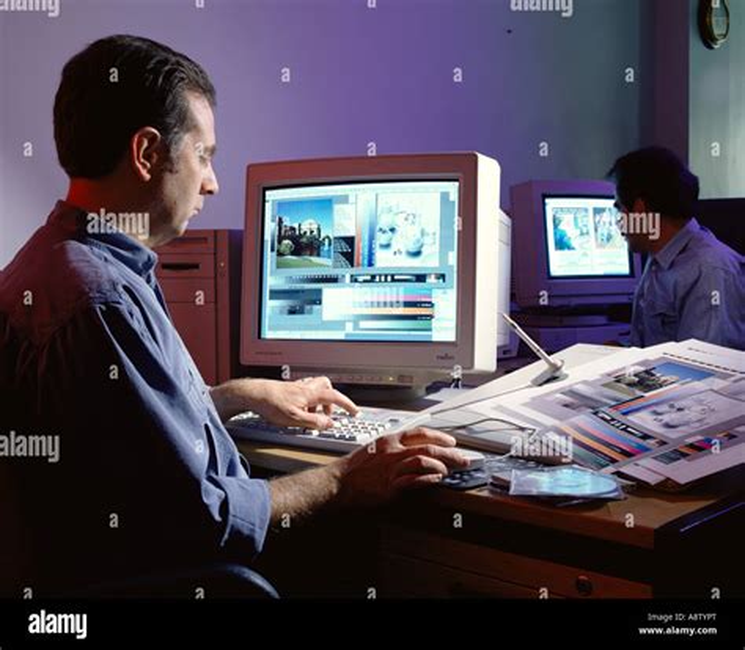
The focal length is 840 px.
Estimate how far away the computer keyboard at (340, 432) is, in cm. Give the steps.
Edges: (227, 428), (428, 419)
Physical span: about 34.7 cm
Apparent span = sqrt((428 - 227)^2 + (428 - 419)^2) = 201 px
Distance from the camera = focal length * physical span / apparent span = 840 * 34.7 / 201 = 145.0 cm
